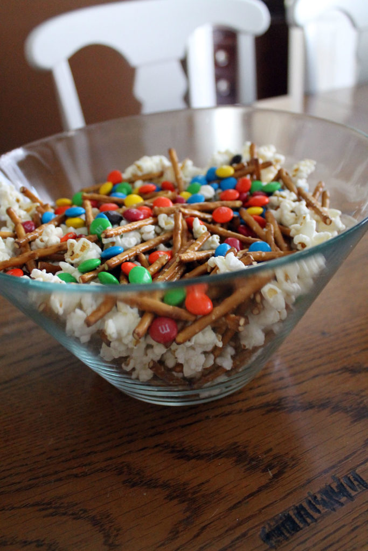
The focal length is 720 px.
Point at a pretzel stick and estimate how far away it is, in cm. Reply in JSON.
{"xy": [222, 307], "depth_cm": 38.6}
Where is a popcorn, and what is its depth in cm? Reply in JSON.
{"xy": [81, 251], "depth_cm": 48.0}
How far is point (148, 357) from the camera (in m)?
0.421
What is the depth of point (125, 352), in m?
0.420
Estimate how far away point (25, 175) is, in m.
0.621
